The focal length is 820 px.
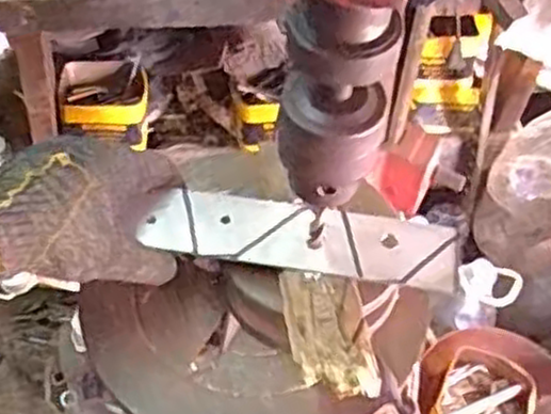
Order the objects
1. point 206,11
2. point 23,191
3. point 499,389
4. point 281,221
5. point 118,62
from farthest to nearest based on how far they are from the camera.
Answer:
point 118,62
point 499,389
point 206,11
point 281,221
point 23,191

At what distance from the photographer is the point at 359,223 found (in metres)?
0.54

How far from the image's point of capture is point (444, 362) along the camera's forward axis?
1.07m

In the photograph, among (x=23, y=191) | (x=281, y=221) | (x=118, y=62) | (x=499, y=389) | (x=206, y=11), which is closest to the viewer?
(x=23, y=191)

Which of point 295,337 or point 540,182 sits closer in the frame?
point 295,337

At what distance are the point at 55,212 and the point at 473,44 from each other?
83.8 cm

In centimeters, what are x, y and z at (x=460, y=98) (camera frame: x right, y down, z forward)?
(27.5, -16.0, 121.4)

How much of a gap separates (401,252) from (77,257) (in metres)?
0.20

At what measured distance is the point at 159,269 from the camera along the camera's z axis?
53.1 cm

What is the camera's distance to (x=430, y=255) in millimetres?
520

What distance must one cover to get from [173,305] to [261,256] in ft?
0.32

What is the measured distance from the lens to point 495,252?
133.8cm

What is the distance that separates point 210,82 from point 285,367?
2.359 feet

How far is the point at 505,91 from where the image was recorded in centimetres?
118.8

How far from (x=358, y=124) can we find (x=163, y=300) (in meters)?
0.24

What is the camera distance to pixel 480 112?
122.0 cm

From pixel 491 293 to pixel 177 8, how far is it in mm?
613

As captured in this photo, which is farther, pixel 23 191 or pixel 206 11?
pixel 206 11

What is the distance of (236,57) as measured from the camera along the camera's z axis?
3.832 ft

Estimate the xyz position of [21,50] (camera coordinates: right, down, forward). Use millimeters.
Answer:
(-317, -195, 1022)

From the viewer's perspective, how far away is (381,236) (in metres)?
0.53

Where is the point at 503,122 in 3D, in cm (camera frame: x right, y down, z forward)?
(34.0, -12.6, 122.1)

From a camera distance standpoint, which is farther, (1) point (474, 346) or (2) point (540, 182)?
(2) point (540, 182)
